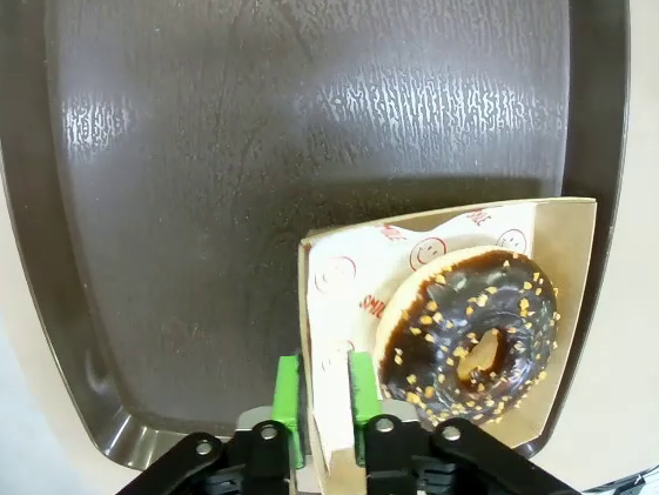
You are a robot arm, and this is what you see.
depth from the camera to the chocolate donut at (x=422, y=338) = 6.6 inches
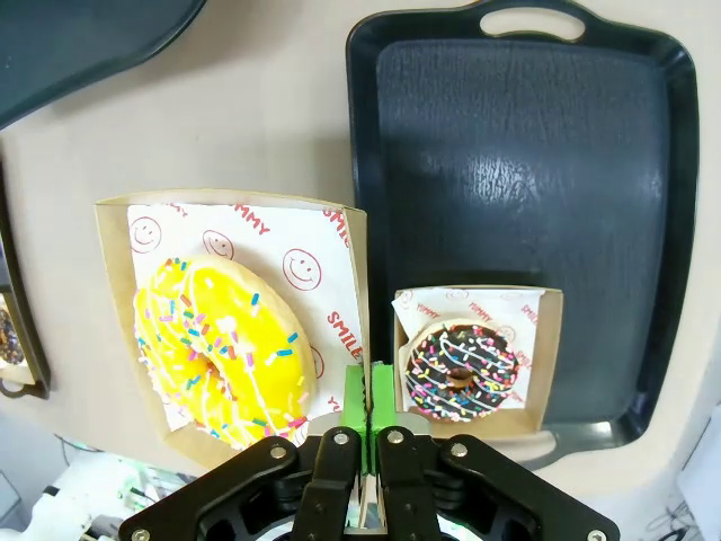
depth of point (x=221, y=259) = 5.6 inches
